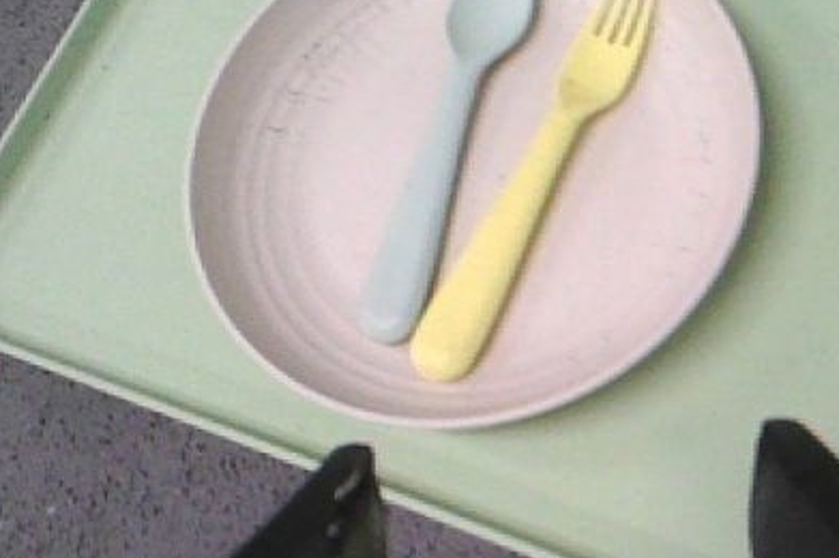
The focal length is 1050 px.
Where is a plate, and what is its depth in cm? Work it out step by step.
Pixel: (320, 101)
Edge pixels: (192, 164), (756, 164)
Apparent size = 756 - 192 = 564 px
Actual size ≈ 20.0 cm
Depth = focal length · actual size / apparent size = 1050 · 20.0 / 564 = 37.2 cm
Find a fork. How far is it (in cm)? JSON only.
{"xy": [460, 320], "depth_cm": 35.4}
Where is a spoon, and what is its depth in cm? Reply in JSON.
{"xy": [492, 1], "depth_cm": 41.3}
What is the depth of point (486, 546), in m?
0.331
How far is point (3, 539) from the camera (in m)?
0.356
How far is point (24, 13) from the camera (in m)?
0.461
